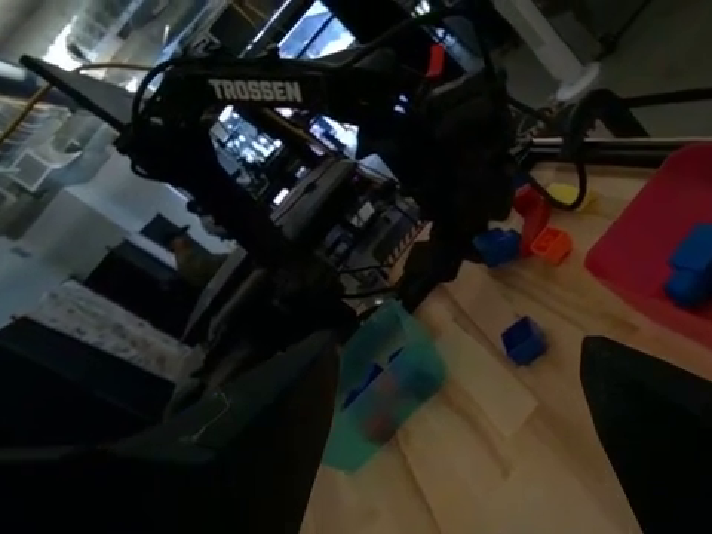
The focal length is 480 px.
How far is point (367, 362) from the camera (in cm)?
63.6
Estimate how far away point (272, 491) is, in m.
0.071
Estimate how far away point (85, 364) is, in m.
3.653
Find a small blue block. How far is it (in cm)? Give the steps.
Location: (522, 338)
Endpoints: (512, 326), (536, 359)
Apparent size = sqrt((536 - 512)**2 + (359 - 326)**2) = 41 px
Physical size ~ 3.6 cm
Distance from the camera = focal length * physical size / apparent size = 480 * 3.6 / 41 = 42.1 cm
